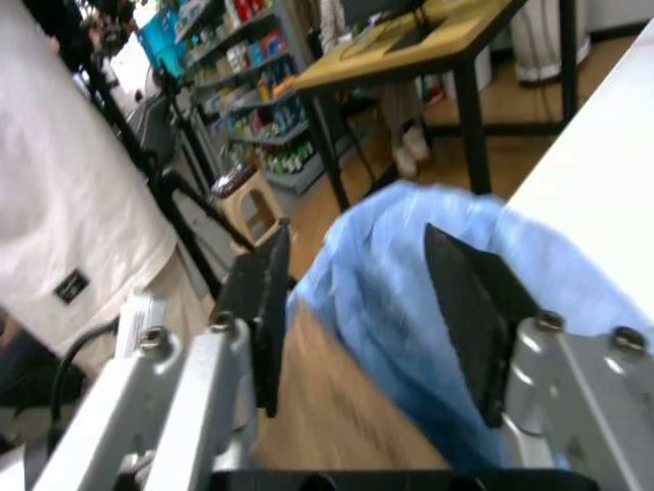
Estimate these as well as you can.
how far away is the spot at [307, 159] from the spot at [58, 247]
Use meters. 2.30 m
What's the distance to the spot at [550, 49] from the camera position? Use meters. 1.95 m
How far does the camera sit from the spot at [307, 159]? Use meters. 2.78 m
How distant is the spot at [310, 112] from the spot at [402, 46]? Use meters. 0.66 m
